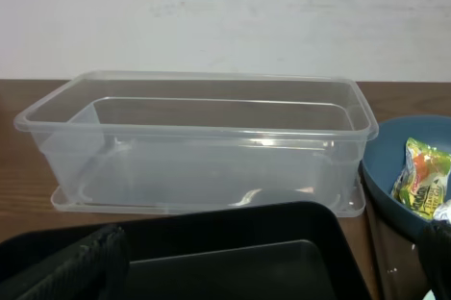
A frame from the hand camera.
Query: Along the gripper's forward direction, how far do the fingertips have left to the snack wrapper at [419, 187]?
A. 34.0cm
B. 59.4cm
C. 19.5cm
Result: C. 19.5cm
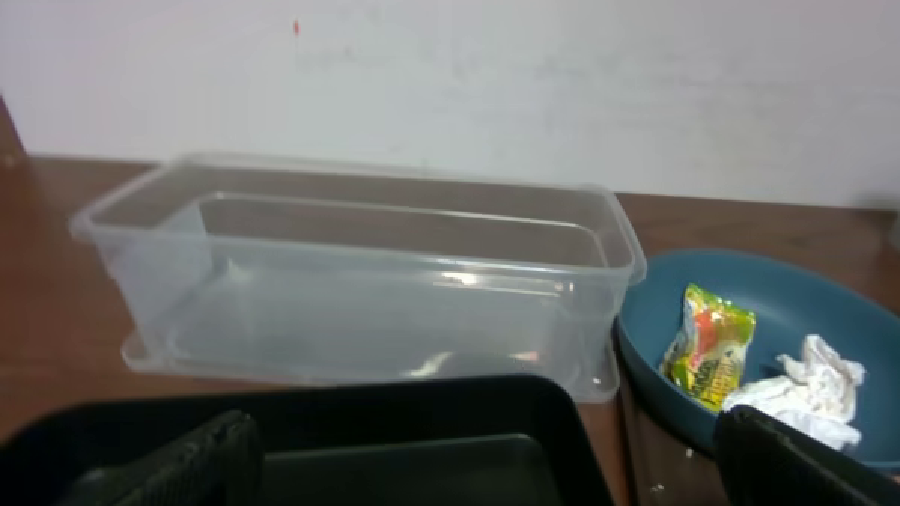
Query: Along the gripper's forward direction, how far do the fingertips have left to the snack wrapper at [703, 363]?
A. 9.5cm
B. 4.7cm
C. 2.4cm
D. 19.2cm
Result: D. 19.2cm
